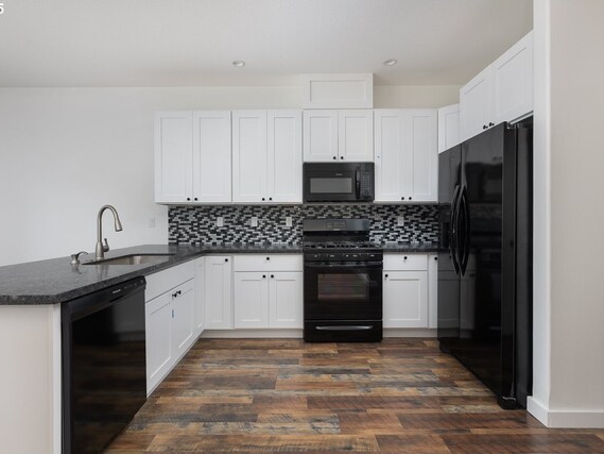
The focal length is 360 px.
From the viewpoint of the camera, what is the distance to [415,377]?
2.71m

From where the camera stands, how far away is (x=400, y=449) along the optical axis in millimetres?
1852

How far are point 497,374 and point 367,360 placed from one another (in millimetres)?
1014

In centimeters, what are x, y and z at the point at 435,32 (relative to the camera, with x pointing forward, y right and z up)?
(301, 111, 162)

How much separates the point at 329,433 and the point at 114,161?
375 centimetres

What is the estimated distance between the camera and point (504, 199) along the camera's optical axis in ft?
7.43

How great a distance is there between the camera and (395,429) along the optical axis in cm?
204

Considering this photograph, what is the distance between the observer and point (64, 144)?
418 centimetres

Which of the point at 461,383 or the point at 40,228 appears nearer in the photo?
the point at 461,383

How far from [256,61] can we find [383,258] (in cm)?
229

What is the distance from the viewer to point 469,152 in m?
2.70

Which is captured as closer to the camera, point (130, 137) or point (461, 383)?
point (461, 383)

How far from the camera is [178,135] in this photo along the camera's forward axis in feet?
12.5

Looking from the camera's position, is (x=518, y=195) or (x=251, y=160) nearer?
(x=518, y=195)

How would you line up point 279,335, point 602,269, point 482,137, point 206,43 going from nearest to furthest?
1. point 602,269
2. point 482,137
3. point 206,43
4. point 279,335

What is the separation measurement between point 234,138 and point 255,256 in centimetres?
127

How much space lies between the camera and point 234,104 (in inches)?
163

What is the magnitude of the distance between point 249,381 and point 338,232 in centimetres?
197

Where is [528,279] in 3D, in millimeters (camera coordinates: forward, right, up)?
(2217, 1380, -318)

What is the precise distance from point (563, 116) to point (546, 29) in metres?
0.52

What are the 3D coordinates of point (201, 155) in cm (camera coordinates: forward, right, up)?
(381, -108, 76)

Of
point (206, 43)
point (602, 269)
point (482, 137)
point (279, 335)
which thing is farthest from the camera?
point (279, 335)

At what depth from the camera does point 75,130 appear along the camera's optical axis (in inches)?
164
